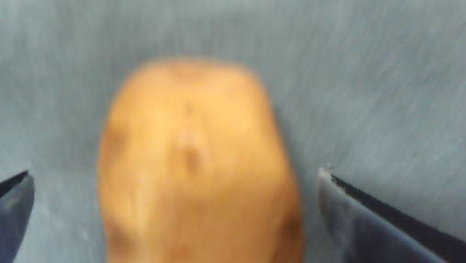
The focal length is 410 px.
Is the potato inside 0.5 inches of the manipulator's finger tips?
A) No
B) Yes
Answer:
A
